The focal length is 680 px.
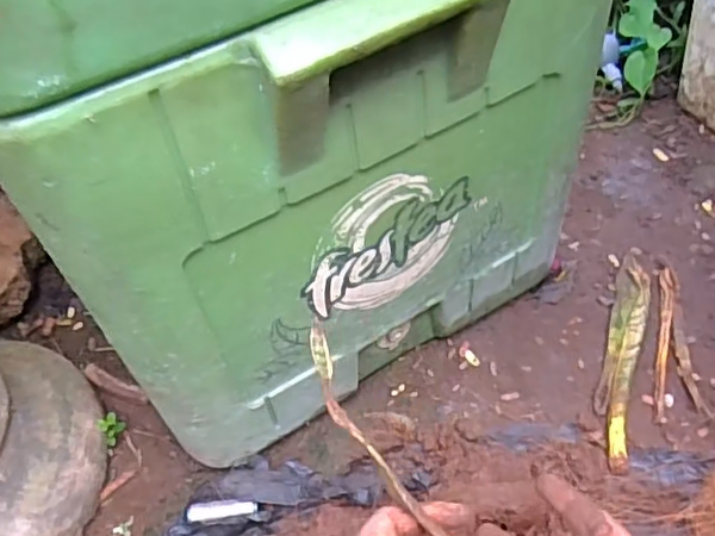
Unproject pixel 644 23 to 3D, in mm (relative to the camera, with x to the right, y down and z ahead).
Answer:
(365, -312, 871)

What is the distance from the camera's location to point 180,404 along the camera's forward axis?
52.4 cm

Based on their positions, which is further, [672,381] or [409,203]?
[672,381]

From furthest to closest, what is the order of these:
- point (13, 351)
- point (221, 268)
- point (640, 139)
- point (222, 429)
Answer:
point (640, 139) > point (13, 351) > point (222, 429) > point (221, 268)

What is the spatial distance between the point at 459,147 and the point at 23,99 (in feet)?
0.98

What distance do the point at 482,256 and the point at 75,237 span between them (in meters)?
0.37

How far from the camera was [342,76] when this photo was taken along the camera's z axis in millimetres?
399

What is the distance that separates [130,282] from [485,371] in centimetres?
38.7

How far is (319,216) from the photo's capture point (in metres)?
0.47

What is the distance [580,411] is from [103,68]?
0.51 meters

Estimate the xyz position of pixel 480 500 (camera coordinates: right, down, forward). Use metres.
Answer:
(0.094, 0.177, 0.520)

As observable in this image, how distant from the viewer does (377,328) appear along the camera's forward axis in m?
0.60

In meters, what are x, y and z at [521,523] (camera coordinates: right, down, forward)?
(0.127, 0.198, 0.530)

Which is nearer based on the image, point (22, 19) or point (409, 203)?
point (22, 19)

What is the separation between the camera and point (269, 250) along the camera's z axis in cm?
46.2

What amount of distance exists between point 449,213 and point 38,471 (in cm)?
42.0

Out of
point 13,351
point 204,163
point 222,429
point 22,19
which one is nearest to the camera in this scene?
point 22,19

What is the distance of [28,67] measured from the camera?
302mm

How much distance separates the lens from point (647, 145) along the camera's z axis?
2.852 ft

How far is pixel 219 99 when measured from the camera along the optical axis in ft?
1.19

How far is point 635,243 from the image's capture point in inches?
30.38

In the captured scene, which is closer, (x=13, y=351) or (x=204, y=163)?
(x=204, y=163)

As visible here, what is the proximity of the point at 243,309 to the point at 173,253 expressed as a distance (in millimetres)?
89
